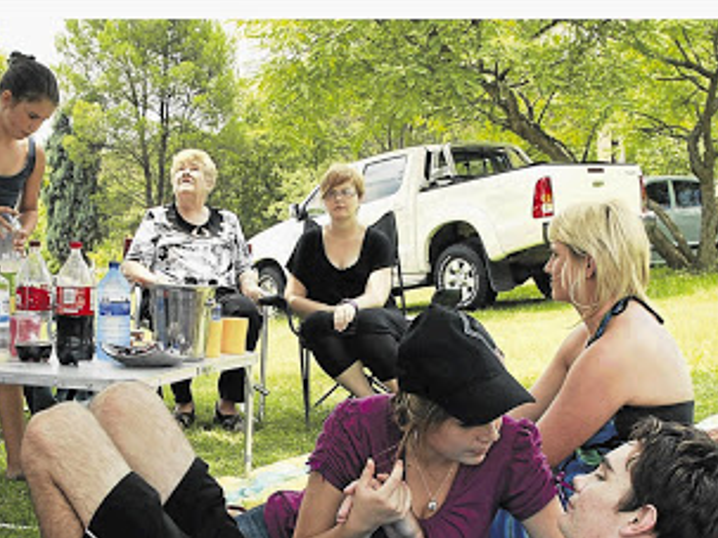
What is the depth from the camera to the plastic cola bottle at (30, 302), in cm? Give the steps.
Opposite edges: (33, 240), (32, 363)
True span across the line of sight ≈ 39.4 cm
Span in the image = √((33 − 32)² + (363 − 240)²) = 123 px
Focal length ≈ 1040 px
Depth = focal length × true span ÷ span in the image = 1040 × 39.4 ÷ 123 = 333.1 cm
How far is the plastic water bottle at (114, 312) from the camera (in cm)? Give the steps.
Opposite edges: (110, 262), (109, 351)
True span across the line of sight ≈ 30.3 cm
Span in the image = √((110 − 109)² + (351 − 262)²) = 89 px
Depth = focal length × true span ÷ span in the image = 1040 × 30.3 ÷ 89 = 354.1 cm
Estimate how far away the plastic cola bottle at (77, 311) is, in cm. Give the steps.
Opposite edges: (74, 241), (74, 365)
True span across the line of sight ≈ 39.7 cm
Span in the image = 365 − 241 = 124 px
Depth = focal length × true span ÷ span in the image = 1040 × 39.7 ÷ 124 = 333.0 cm
